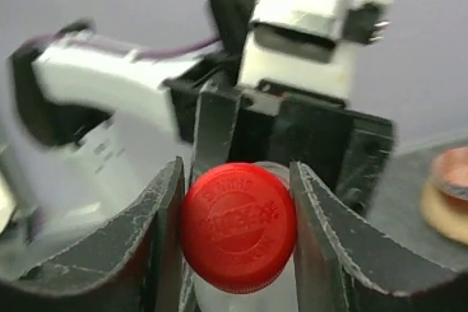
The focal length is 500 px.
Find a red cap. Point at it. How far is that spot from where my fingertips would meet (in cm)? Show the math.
Where the fingertips would meet: at (239, 175), depth ≈ 14.9 cm
Red cap: at (239, 218), depth ≈ 11.7 cm
Ahead = object depth − fingertip depth = 11.7 − 14.9 = -3.2 cm
Right of the fingertips ≈ 0.0 cm
Down from the fingertips ≈ 0.6 cm
Straight-line distance = √(ahead² + right² + down²) = √((-3.2)² + 0.0² + 0.6²) = 3.3 cm
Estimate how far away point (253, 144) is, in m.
0.285
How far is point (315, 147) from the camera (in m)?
0.266
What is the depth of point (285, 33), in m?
0.237
